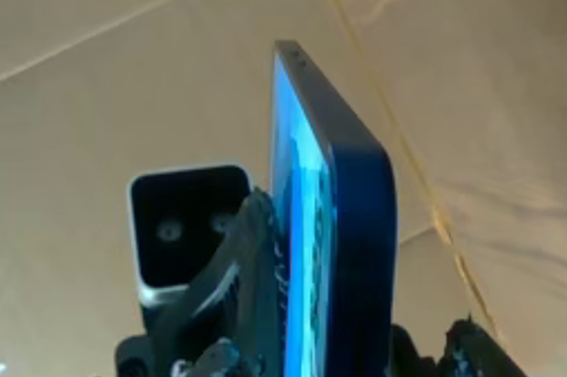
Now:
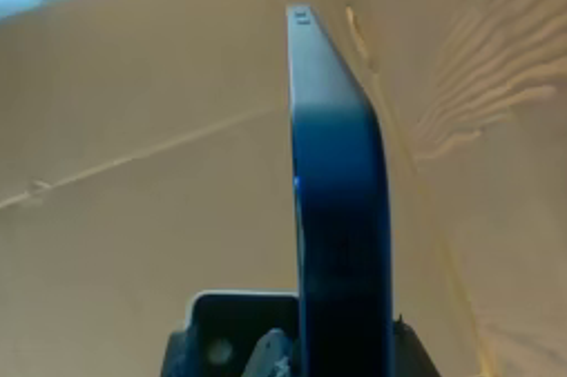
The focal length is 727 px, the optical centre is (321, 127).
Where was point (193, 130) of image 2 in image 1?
[124, 13]
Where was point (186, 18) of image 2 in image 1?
out of view
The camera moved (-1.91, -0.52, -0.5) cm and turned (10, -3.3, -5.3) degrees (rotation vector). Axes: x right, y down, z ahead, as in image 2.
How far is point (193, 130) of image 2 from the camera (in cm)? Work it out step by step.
In image 1: (124, 13)
Lens distortion: small
Without the rotation = (124, 13) rotated by (-10, 3.3, 5.3) degrees = (176, 126)
Disparity in x = 176 − 193 = -17 px
Pixels from centre = 176 − 321 = -145 px
Depth = (focal length × move right − pixels from centre × move ahead) / disparity = (727 × (-1.91) − (-145) × (-0.5)) / (-17) = (-1388.57 − 72.5) / (-17) = -1461.07 / (-17) = 85.9 cm
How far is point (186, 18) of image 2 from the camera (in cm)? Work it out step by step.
In image 1: out of view, so can't triangulate
Depth ≈ 86.8 cm
